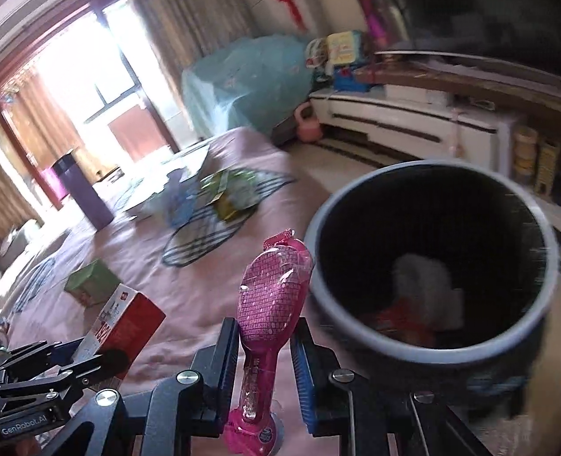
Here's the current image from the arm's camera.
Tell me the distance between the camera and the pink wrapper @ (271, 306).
4.2 inches
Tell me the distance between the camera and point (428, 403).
2.3 inches
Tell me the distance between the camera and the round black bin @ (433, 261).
10.7 inches
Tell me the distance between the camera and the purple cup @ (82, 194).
19.0 inches
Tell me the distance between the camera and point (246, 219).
12.4 inches
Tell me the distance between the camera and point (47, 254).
46.5 inches
